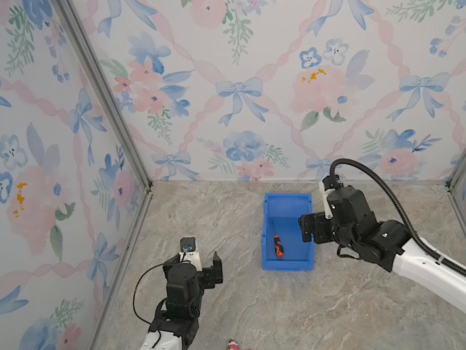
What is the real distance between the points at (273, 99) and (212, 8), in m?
0.292
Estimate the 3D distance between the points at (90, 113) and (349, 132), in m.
0.797
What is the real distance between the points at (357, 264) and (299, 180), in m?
0.418
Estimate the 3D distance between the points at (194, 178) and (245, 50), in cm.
53.6
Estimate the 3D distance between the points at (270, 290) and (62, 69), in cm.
79.1
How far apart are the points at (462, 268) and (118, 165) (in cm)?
104.2
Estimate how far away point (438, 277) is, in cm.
49.4
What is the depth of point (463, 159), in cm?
115.1
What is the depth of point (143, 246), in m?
1.052
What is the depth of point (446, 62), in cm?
90.8
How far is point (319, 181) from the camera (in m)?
1.248
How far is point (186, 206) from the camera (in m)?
1.155
